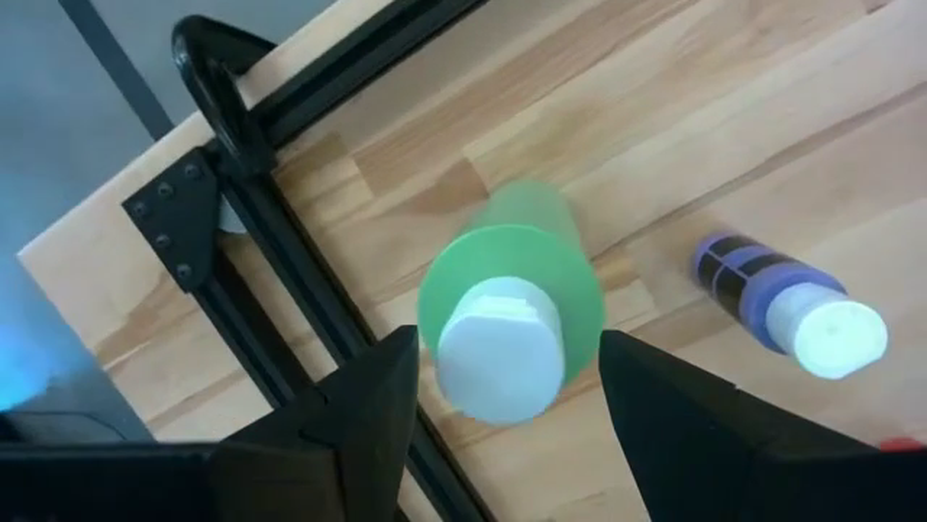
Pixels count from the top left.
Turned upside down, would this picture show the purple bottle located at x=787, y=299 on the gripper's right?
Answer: no
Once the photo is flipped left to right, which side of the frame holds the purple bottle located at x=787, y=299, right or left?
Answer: left
